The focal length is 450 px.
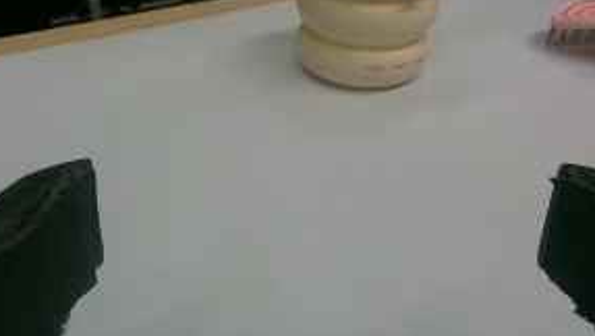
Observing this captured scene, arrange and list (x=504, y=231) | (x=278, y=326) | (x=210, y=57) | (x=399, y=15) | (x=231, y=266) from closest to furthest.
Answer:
(x=278, y=326) < (x=231, y=266) < (x=504, y=231) < (x=399, y=15) < (x=210, y=57)

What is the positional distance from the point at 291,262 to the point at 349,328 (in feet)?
0.13

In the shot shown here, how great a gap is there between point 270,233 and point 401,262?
6.3 cm

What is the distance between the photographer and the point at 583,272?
0.261ft

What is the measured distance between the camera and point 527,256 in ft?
0.71

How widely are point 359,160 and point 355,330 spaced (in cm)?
11.1

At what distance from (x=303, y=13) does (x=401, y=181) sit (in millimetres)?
146

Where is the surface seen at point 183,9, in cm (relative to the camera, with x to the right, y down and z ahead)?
(-13.0, -18.1, 50.2)

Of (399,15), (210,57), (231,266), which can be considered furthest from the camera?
(210,57)

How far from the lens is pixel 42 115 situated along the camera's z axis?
11.46 inches

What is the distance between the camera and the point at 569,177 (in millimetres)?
81

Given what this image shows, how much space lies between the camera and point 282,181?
0.818 ft

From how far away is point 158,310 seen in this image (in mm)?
183

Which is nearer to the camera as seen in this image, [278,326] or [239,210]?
[278,326]

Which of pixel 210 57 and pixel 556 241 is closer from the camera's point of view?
pixel 556 241

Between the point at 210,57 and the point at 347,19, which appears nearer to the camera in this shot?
the point at 347,19

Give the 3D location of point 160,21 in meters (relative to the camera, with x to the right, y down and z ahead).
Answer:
(-0.147, -0.157, 0.470)

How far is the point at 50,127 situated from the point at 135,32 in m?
0.16

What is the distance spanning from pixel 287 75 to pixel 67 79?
0.547 feet

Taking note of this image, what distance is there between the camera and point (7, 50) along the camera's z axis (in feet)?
1.32

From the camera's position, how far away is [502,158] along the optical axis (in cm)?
27.4

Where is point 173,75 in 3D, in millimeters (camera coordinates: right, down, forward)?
(-96, -71, 341)

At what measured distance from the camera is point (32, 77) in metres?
0.33
